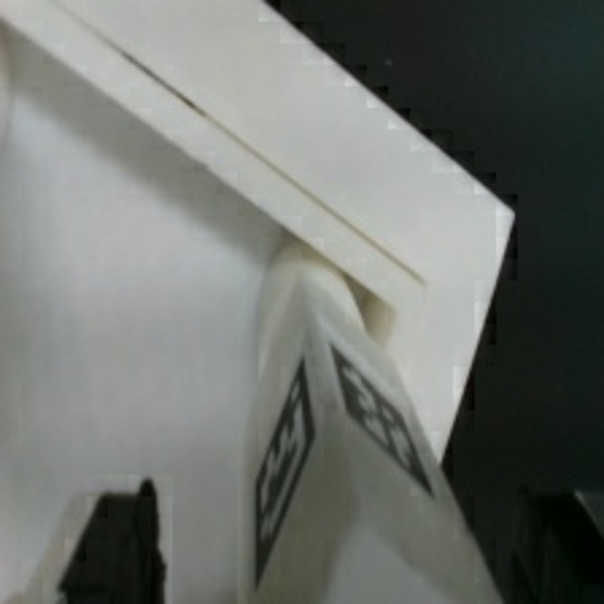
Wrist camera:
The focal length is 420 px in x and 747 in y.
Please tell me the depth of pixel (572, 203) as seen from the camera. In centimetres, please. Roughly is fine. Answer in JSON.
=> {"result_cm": 16}
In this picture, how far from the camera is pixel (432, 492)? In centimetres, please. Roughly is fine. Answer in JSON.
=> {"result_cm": 8}
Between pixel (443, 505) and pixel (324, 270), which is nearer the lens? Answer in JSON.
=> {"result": "pixel (443, 505)"}
